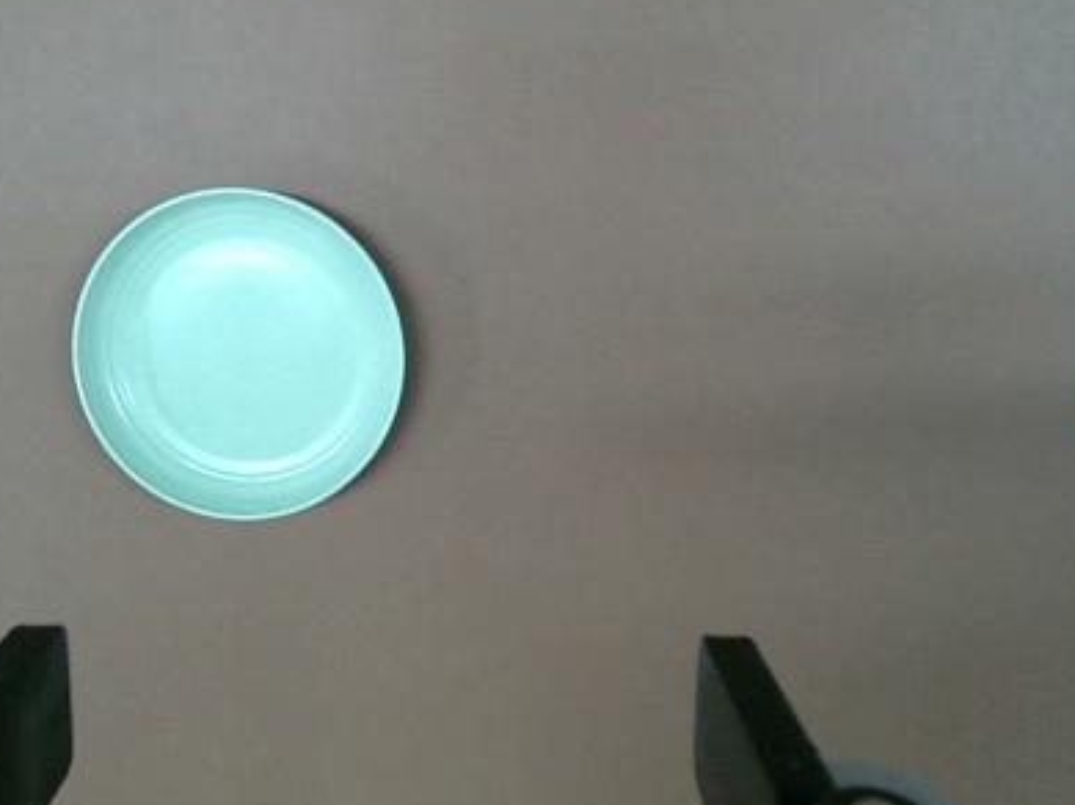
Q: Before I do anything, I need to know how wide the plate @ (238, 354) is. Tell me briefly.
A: The plate @ (238, 354) measures 198 millimetres across.
